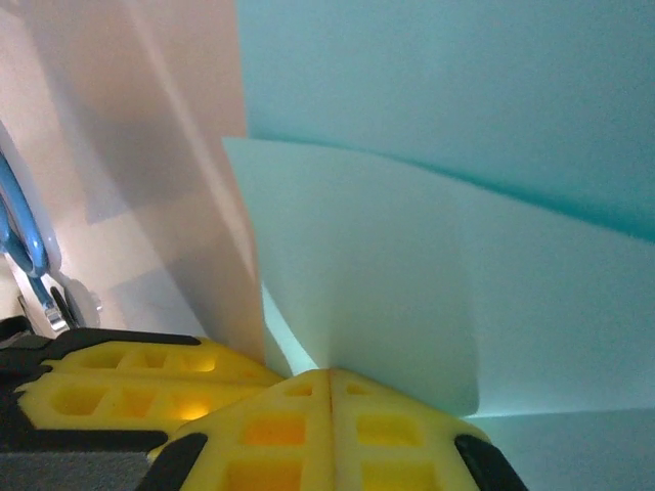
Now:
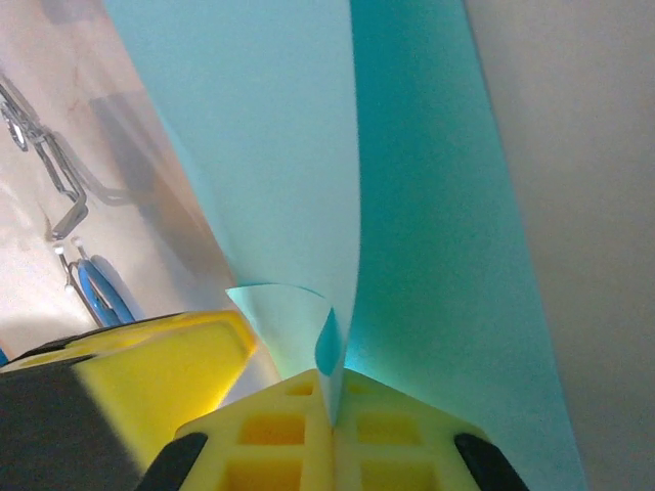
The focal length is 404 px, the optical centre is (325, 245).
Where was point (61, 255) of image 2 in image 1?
out of view
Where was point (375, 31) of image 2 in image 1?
out of view
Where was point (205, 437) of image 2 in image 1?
on the gripper
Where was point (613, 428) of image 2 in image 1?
out of view
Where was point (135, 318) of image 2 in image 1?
[24, 191]
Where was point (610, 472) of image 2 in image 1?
out of view
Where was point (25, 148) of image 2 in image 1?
out of view
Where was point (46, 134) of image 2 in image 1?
out of view
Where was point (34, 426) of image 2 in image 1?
out of view
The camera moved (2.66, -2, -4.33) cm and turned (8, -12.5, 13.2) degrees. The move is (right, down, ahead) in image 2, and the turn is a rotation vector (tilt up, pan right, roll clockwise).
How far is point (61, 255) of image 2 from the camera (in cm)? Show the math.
Same point in image 1: out of view, so can't triangulate
Depth ≈ 51.4 cm
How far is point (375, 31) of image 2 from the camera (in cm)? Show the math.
Same point in image 1: out of view, so can't triangulate
Depth ≈ 5.8 cm
